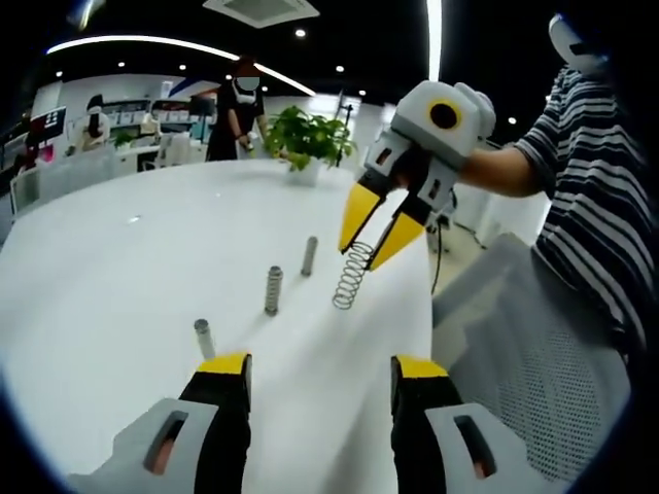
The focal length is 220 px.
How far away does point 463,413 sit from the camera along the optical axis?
4.8cm

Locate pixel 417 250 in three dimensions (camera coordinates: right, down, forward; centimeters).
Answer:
(21.8, -1.0, 50.0)

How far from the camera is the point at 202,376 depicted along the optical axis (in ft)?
0.248

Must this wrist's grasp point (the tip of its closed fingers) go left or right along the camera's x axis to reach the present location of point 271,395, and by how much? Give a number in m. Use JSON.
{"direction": "left", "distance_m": 0.049}

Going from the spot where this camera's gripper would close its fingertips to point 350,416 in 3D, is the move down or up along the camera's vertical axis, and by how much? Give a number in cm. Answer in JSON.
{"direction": "down", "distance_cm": 7.5}

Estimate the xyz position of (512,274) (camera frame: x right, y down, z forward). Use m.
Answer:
(0.249, 0.027, 0.216)

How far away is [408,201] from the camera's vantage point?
0.502ft

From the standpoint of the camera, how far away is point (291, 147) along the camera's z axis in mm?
770

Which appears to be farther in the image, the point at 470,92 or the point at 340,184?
the point at 340,184

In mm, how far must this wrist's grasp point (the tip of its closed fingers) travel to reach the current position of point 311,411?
74

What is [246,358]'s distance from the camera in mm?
97

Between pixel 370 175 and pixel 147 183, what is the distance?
0.818 metres

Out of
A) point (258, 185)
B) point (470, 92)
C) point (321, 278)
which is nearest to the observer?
point (470, 92)

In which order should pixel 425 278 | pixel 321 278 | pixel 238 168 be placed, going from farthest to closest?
1. pixel 238 168
2. pixel 425 278
3. pixel 321 278

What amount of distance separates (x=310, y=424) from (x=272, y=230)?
1.170 ft

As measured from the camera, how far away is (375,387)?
0.172m

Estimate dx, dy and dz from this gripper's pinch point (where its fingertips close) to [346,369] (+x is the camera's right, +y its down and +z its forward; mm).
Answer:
(14, 51, 71)

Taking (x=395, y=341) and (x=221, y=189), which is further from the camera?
(x=221, y=189)

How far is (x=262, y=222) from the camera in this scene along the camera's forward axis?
0.442m

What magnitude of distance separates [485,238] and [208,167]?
174.86 inches

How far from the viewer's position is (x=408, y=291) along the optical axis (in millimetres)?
330

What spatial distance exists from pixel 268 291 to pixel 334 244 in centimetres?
22.6

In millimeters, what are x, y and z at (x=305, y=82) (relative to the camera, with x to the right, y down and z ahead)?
(-521, -4011, 3928)

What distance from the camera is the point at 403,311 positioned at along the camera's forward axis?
28.3cm

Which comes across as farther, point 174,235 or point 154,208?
point 154,208

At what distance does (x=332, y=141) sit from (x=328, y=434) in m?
0.878

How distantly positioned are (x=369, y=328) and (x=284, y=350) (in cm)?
10.3
